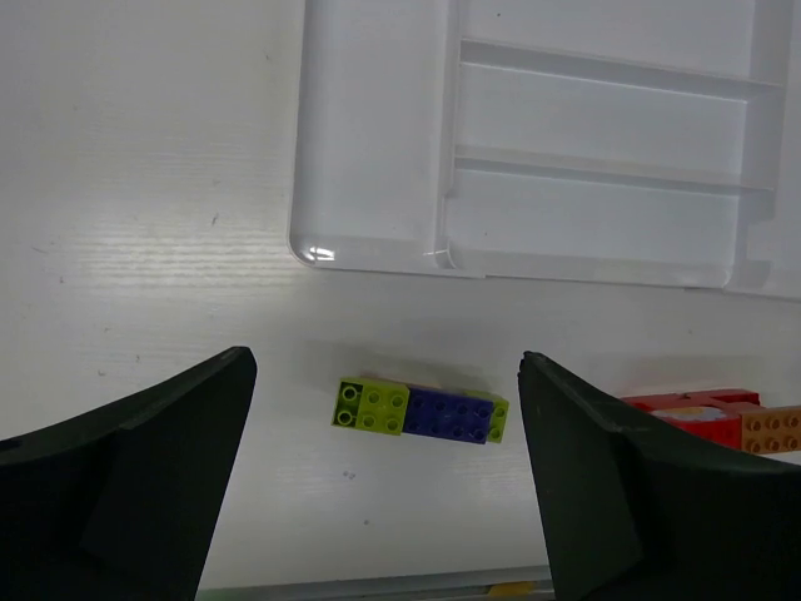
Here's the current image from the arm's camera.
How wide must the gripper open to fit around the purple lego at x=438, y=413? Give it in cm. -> 3.2 centimeters
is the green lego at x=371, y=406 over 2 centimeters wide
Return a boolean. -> true
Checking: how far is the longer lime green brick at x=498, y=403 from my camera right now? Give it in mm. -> 356 millimeters
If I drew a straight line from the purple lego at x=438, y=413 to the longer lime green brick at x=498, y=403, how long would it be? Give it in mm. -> 47 millimeters
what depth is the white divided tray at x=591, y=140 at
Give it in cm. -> 38.6 centimeters
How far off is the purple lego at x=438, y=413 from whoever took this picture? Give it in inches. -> 13.4 inches
